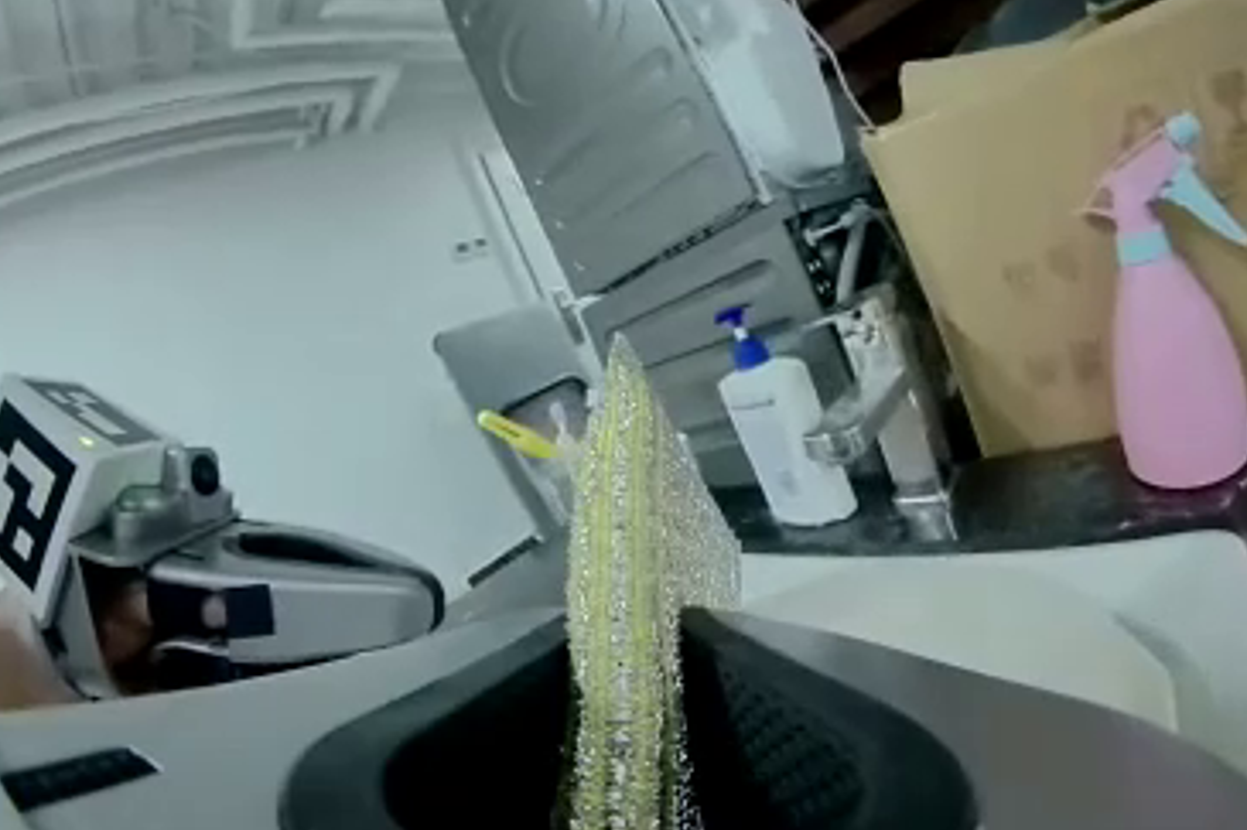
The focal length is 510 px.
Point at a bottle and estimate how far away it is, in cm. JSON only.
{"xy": [770, 394], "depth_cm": 40.8}
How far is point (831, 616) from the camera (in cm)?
34.8
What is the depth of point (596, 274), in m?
0.99
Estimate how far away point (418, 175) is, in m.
2.42
